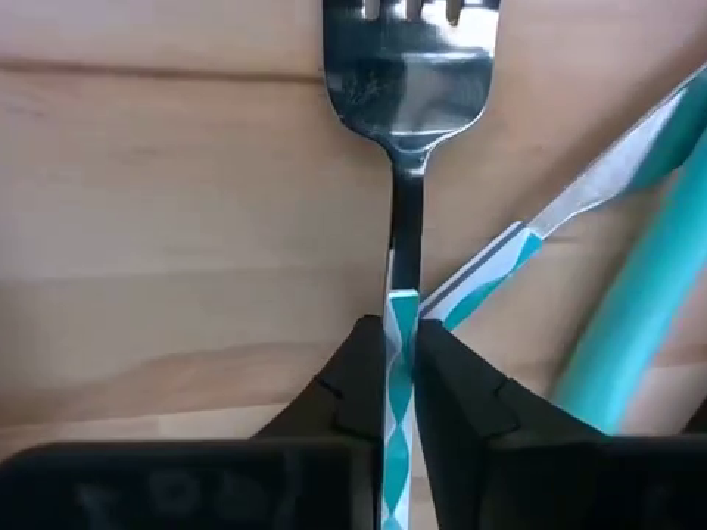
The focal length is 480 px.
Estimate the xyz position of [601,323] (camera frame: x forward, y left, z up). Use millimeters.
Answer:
(124, -65, -15)

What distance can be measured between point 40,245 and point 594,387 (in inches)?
5.31

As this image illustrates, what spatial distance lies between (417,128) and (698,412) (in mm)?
157

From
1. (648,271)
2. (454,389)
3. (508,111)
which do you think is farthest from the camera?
(648,271)

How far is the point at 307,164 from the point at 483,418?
56 millimetres

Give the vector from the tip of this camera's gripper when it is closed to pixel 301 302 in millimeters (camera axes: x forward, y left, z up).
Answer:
(3, 25, 10)

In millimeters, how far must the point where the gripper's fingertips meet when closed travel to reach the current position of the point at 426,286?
15

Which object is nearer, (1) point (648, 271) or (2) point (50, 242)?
(2) point (50, 242)

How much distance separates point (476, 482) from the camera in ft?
0.21

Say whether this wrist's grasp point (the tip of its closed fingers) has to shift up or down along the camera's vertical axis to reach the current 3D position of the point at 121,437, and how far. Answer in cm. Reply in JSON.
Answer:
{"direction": "down", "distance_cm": 2.7}

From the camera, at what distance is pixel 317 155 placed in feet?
0.30

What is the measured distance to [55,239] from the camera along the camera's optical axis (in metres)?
0.09

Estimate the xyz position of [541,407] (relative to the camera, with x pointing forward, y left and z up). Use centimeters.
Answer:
(6.7, -2.7, -2.0)

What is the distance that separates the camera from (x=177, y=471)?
3.4cm

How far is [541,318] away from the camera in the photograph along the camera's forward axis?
0.13m

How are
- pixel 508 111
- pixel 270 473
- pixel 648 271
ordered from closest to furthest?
pixel 270 473, pixel 508 111, pixel 648 271

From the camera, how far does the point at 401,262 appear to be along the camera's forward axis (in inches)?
3.90

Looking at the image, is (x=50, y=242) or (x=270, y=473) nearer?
(x=270, y=473)

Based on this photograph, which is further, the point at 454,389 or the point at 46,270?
the point at 46,270

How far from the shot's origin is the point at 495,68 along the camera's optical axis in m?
0.09

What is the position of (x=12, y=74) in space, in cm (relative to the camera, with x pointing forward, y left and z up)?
(7.5, 5.3, 3.0)

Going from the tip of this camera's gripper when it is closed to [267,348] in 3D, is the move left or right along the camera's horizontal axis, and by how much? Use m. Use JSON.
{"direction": "left", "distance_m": 0.034}

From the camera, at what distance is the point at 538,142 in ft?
0.32

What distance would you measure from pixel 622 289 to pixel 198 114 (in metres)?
0.11

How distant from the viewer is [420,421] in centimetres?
9.2

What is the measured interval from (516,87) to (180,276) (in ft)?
0.25

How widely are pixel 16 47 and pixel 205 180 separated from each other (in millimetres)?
34
